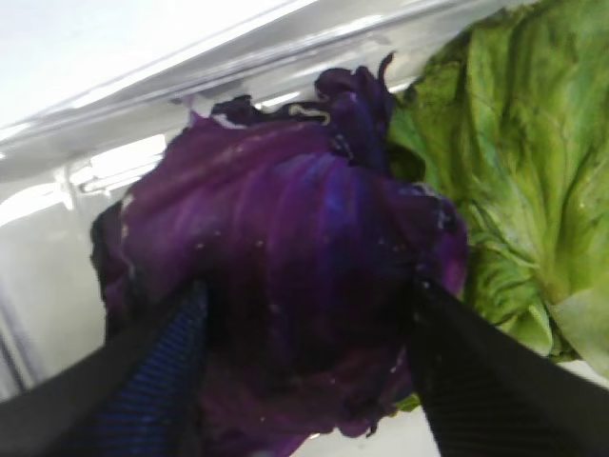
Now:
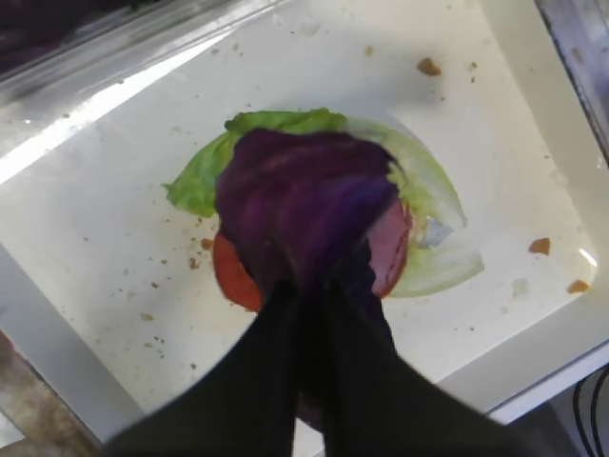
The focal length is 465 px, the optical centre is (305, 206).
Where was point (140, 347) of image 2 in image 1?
out of view
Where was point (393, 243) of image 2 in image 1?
out of view
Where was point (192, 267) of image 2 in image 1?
out of view
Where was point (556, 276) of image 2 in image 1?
out of view
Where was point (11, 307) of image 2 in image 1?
out of view
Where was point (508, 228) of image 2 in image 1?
out of view
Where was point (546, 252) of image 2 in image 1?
out of view
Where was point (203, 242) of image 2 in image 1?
out of view
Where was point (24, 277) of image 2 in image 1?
out of view
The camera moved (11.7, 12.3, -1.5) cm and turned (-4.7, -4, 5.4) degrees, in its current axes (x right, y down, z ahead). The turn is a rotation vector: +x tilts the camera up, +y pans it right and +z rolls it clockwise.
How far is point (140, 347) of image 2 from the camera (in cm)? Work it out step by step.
Same point in image 1: out of view, so can't triangulate
Depth ~ 22.3 cm
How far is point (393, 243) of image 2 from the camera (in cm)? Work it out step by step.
Same point in image 1: out of view, so can't triangulate
Depth ~ 18.4 cm
